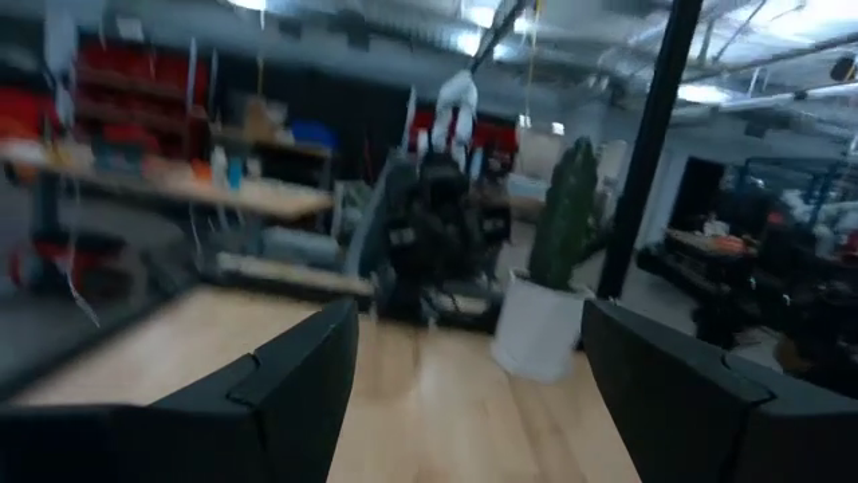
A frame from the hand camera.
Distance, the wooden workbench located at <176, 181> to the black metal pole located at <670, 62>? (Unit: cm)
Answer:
231.2
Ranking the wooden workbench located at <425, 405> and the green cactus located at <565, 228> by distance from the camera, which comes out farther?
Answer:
green cactus
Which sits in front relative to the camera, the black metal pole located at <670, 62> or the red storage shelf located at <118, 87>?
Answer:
black metal pole
